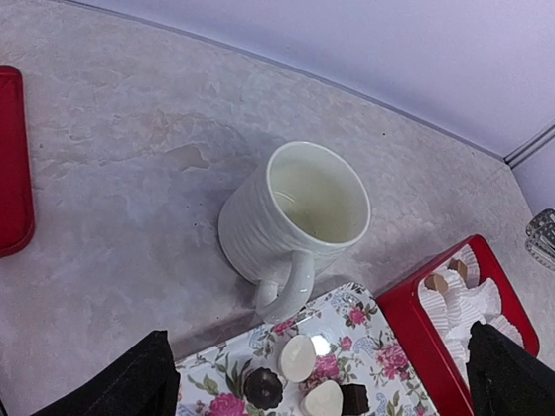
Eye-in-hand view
[request] Would shoving the red lid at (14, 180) leftward bring it closer to the middle of the picture? Format: JSON
[reply] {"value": "no"}
[request] If the red lid were nudged slightly to the left from the camera's view, would the red lid and the dark sweet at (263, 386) end up closer together or further apart? Format: JSON
[reply] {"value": "further apart"}
[request] Turn the image upside down: which of the cream mug or the dark sweet would now appear lower? Format: JSON
[reply] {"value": "the cream mug"}
[request] Cutting a taut straight cable from the camera to each object, which object, the dark sweet or the cream mug, gets the longer cable? Format: JSON
[reply] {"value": "the cream mug"}
